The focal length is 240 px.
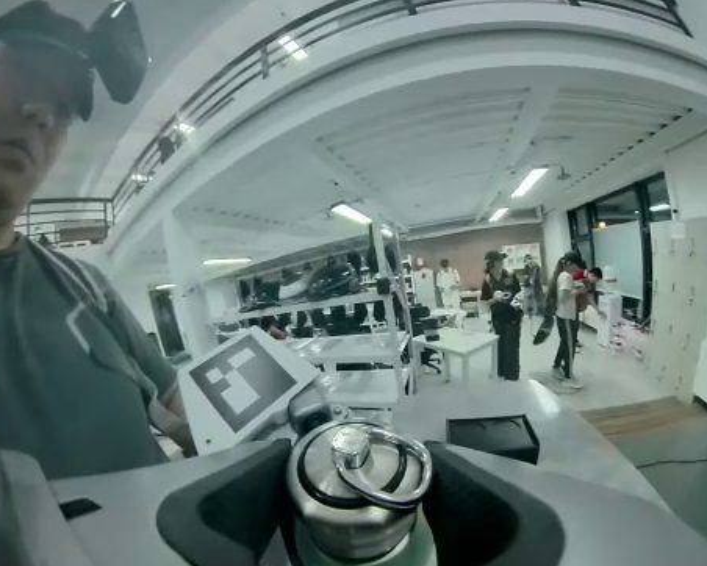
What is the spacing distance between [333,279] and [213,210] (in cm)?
265.6

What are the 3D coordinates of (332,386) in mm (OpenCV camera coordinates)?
(-202, 968, 2064)

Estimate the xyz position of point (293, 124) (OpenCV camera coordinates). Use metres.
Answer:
(-0.413, -1.122, 1.540)

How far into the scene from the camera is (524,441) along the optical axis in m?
0.441

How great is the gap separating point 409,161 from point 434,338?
223.9 cm

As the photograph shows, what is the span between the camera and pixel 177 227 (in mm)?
2293

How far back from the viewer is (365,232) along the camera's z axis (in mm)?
1541

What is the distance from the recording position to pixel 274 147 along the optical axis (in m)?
1.734

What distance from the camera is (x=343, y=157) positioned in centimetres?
262.5

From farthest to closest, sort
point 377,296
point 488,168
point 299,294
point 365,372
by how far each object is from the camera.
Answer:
point 488,168 → point 365,372 → point 299,294 → point 377,296

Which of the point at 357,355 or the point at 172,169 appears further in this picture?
the point at 172,169

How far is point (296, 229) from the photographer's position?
5.110 m

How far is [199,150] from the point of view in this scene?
185.7 cm

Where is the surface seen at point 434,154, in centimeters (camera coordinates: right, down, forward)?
(97.2, -162.1, 276.4)

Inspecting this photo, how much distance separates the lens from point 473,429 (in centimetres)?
54.9

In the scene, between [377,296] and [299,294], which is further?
[299,294]

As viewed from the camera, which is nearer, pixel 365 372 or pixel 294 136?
pixel 294 136

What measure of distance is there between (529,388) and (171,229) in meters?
3.253

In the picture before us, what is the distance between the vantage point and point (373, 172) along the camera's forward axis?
10.366 feet

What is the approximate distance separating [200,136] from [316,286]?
5.584ft

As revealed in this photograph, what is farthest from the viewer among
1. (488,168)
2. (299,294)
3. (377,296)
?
(488,168)

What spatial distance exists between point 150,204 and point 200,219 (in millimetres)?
813

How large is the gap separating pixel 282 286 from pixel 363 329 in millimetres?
951
